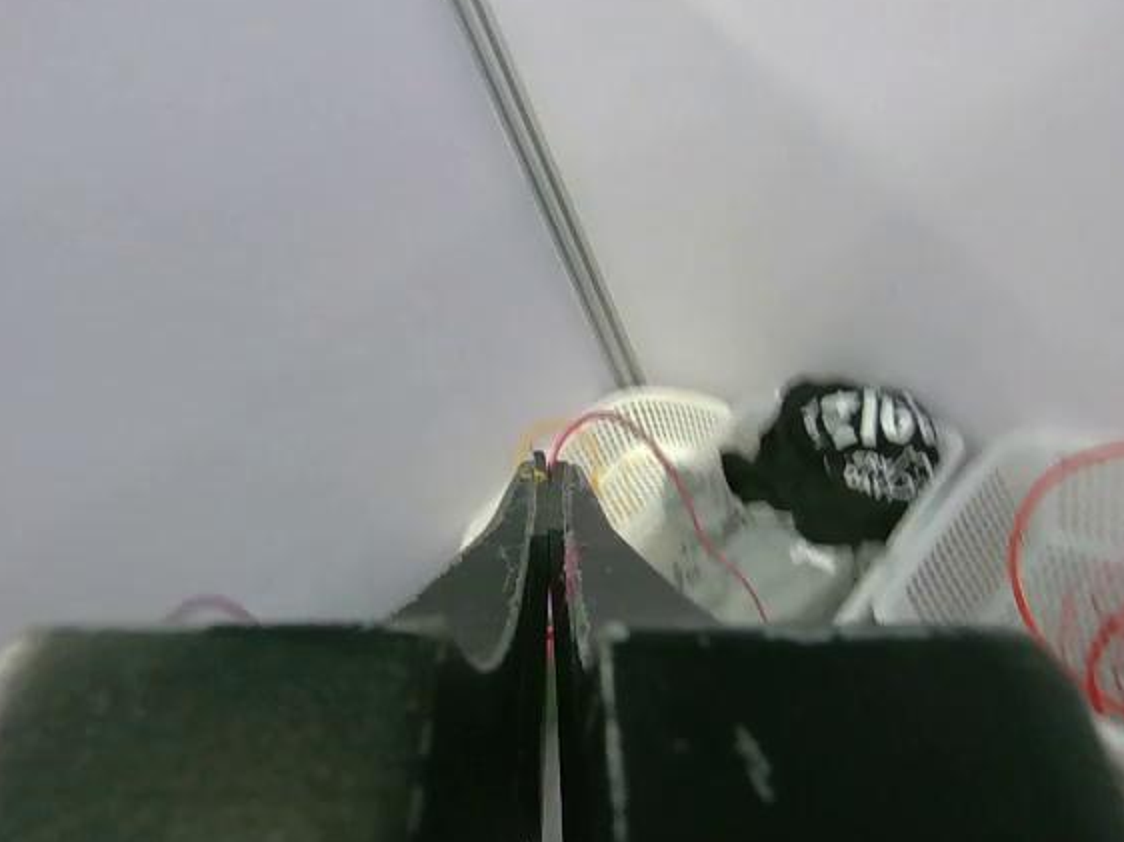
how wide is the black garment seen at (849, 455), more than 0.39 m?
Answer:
no
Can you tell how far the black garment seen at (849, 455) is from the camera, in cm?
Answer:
73.9
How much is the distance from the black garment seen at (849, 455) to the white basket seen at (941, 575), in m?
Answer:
0.130
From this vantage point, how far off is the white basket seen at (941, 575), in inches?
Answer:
26.5
